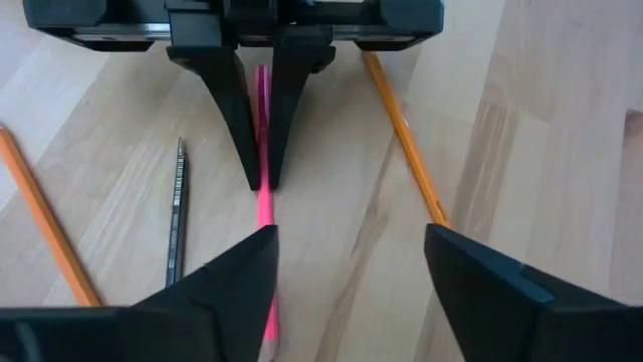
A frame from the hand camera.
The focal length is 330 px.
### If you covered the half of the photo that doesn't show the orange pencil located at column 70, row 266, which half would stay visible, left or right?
Left

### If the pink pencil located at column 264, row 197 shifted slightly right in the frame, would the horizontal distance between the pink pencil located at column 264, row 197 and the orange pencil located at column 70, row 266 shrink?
No

